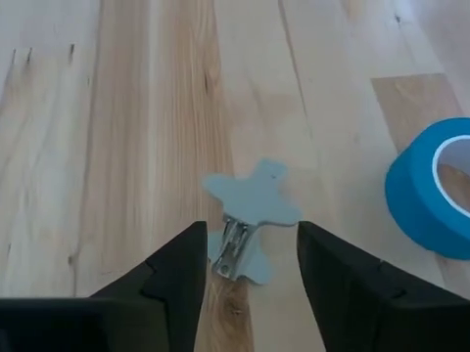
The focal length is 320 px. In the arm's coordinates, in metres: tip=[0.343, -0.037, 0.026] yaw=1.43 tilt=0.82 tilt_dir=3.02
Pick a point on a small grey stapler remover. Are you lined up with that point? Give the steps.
Small grey stapler remover: at (257, 206)
Where the gripper would land if lowered straight down: (251, 256)
Error right in the picture: about 0.002 m
Error up in the picture: about 0.014 m
Picture right, in the arm's axes = (cos(yaw), sin(yaw)) = (cos(1.43), sin(1.43)) = (0.140, 0.990)
Picture up, in the arm's axes = (-sin(yaw), cos(yaw)) = (-0.990, 0.140)
Move = error right * picture right + error up * picture up = 0.002 * (0.140, 0.990) + 0.014 * (-0.990, 0.140) = (-0.014, 0.004) m
Target = tip + move = (0.343, -0.037) + (-0.014, 0.004) = (0.329, -0.033) m
Distance to move = sqrt((-0.014)^2 + 0.004^2) = 0.015 m
Lined up (within 0.02 m)? 0.015 < 0.02, so yes
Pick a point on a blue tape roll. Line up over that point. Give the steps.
Blue tape roll: at (465, 143)
Where the gripper would land if lowered straight down: (251, 256)
Error right in the picture: about 0.101 m
Error up in the picture: about 0.049 m
Picture right, in the arm's axes = (cos(yaw), sin(yaw)) = (cos(1.43), sin(1.43)) = (0.140, 0.990)
Picture up, in the arm's axes = (-sin(yaw), cos(yaw)) = (-0.990, 0.140)
Move = error right * picture right + error up * picture up = 0.101 * (0.140, 0.990) + 0.049 * (-0.990, 0.140) = (-0.034, 0.107) m
Target = tip + move = (0.343, -0.037) + (-0.034, 0.107) = (0.309, 0.070) m
Distance to move = sqrt((-0.034)^2 + 0.107^2) = 0.112 m
Lined up before moving (within 0.02 m)? 0.112 >= 0.02, so no
